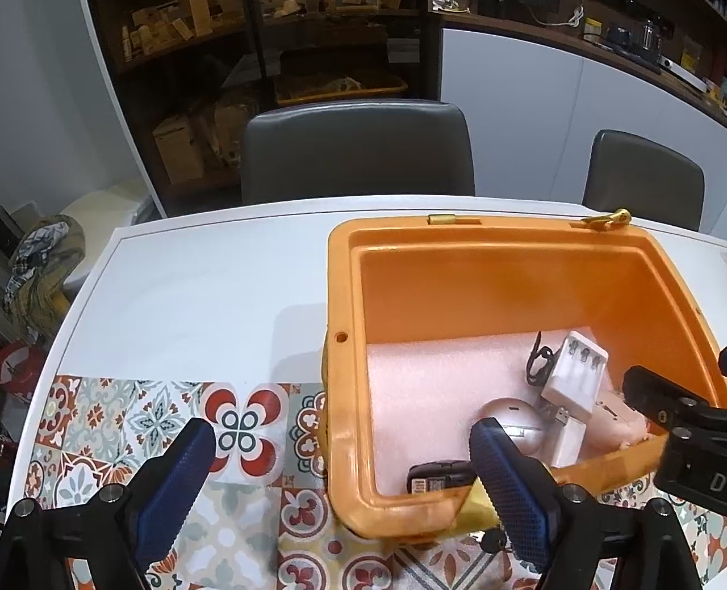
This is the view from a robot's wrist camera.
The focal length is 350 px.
The straight-line distance between the spot at (379, 159) and the patterned tile mat at pixel (131, 424) is 0.508 m.
The straight-line distance between the spot at (542, 525) and the spot at (233, 389) is 0.310 m.
The straight-line distance between the spot at (220, 282) and the spot at (388, 160) is 0.325 m.
The straight-line distance between the spot at (457, 478) and the spot at (586, 279) is 0.207 m.
The additional distance from the camera to the spot at (220, 282), beyond the patterned tile mat at pixel (131, 424), is 0.123 m.
The estimated depth of the spot at (542, 525) from the camera is 0.060 m.
Looking at the spot at (388, 160) and the spot at (233, 389), what sits nearer the lens is the spot at (233, 389).
The depth of the spot at (457, 478) is 0.211 m.
